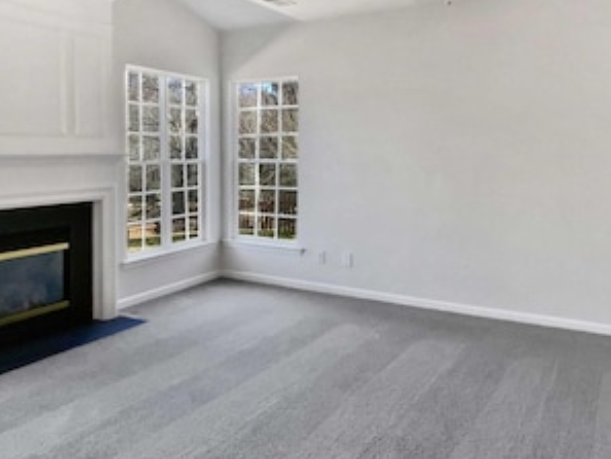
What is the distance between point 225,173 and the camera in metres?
6.58

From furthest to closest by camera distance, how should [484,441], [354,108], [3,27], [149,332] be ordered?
[354,108] → [149,332] → [3,27] → [484,441]

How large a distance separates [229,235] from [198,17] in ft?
7.99

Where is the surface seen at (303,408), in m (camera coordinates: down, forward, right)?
(1.02, 3.41, -0.03)

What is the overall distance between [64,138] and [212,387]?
2.29 m

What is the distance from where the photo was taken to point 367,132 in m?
5.76

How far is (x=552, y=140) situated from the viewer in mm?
5006

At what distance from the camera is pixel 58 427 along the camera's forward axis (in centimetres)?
307

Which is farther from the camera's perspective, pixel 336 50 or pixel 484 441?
pixel 336 50

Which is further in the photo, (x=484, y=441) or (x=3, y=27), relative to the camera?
(x=3, y=27)

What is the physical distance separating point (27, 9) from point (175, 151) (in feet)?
7.31

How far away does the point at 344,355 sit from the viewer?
431 centimetres

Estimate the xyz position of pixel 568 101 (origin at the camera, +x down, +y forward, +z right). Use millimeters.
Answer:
(-1056, 4910, 2123)

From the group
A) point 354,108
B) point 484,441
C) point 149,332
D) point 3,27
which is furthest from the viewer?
point 354,108

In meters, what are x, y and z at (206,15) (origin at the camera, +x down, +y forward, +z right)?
(-2.29, 6.04, -1.07)

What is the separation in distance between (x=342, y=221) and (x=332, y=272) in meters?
0.55

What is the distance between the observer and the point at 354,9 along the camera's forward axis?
18.0 ft

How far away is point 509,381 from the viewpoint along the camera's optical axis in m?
3.89

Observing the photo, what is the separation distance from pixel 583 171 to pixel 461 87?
4.03 ft

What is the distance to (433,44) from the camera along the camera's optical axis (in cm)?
537

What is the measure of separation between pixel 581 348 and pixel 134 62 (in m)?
4.44

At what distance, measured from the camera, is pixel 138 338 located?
4.53 m
